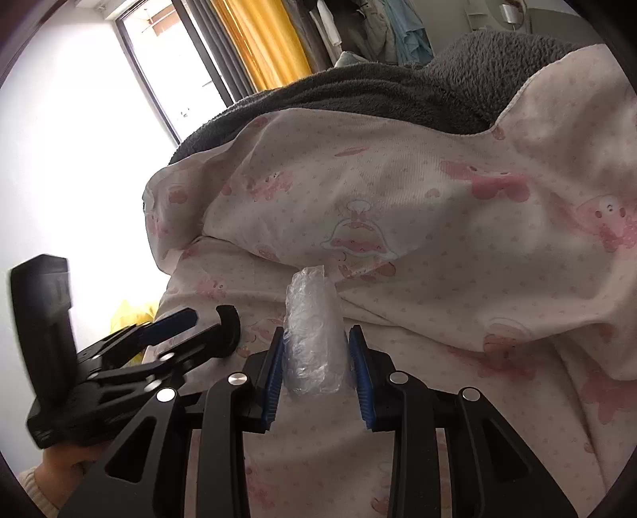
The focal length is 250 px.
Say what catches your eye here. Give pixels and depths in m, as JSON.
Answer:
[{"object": "grey fleece blanket", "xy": [358, 99], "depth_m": 0.216}]

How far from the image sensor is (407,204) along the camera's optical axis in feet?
0.449

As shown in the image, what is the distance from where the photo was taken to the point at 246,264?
0.280 meters

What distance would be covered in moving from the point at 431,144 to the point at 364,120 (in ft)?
0.257

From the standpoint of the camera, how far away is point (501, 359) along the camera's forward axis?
0.114m

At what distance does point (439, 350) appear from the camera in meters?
0.142

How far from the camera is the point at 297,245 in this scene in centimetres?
19.9

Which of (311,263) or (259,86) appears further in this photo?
(259,86)

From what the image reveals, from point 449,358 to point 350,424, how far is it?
0.247 ft

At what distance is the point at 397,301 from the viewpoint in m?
0.165

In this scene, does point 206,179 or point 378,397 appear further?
point 206,179

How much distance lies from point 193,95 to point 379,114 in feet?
8.108

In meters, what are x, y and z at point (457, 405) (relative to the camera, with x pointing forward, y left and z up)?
(0.062, -0.046, -0.045)

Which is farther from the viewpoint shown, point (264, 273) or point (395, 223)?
point (264, 273)

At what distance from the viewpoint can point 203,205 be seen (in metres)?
0.299

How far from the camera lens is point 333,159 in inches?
7.55

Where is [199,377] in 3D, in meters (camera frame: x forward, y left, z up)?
(0.178, 0.102, -0.094)

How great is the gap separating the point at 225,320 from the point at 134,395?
0.115 meters
